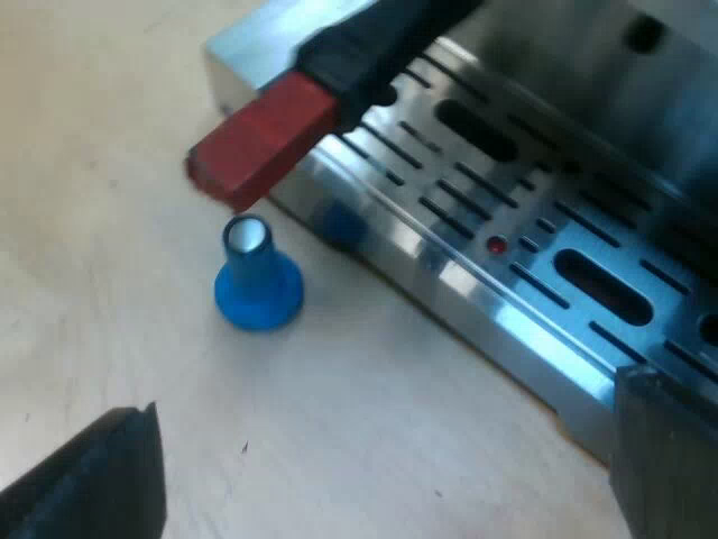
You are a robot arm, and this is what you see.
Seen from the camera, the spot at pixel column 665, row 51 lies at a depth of 12.8 inches.
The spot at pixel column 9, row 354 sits 15.0 inches from the camera.
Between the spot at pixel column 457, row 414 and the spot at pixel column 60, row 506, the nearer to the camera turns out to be the spot at pixel column 60, row 506.
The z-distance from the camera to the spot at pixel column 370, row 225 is 14.4 inches.
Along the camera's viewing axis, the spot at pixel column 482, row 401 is 14.8 inches out.
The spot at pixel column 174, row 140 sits 17.7 inches from the camera.
